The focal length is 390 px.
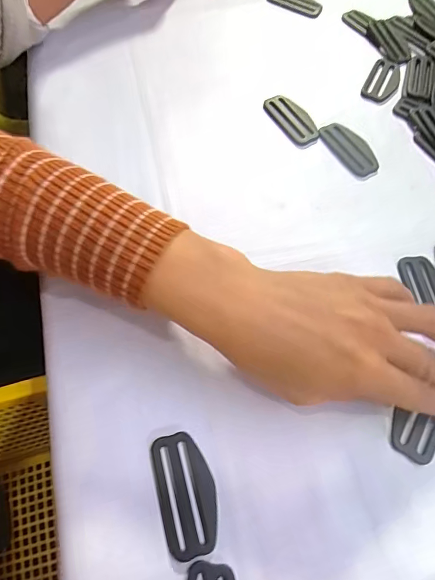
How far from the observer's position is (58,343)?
0.244 metres

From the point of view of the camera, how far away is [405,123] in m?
0.356

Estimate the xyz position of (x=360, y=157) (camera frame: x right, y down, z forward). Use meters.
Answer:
(0.119, -0.111, 0.328)

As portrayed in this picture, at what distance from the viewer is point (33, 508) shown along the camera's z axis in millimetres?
331

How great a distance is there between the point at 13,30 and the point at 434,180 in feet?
1.238

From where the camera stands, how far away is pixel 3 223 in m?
0.203

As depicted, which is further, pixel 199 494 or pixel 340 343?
pixel 199 494

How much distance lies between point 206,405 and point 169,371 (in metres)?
0.031

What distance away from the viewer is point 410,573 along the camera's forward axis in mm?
198

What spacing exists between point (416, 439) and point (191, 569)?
5.53 inches

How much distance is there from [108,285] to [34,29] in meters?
0.291

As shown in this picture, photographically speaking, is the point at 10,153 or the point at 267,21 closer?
the point at 10,153

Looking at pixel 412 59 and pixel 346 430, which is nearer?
pixel 346 430

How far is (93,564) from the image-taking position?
0.192 m

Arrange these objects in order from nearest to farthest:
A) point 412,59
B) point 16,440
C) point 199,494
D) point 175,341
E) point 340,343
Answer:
point 340,343
point 199,494
point 175,341
point 16,440
point 412,59

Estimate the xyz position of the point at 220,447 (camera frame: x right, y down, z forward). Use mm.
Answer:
(2, 88, 221)

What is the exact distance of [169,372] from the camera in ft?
0.786

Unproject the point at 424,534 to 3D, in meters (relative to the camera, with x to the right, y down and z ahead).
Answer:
(0.108, 0.128, 0.206)

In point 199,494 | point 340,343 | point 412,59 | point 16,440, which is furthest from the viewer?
point 412,59

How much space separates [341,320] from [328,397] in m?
0.040

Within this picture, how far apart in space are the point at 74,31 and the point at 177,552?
45.2 centimetres

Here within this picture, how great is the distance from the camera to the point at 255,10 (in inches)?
17.06

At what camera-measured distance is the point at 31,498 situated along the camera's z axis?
0.334 meters
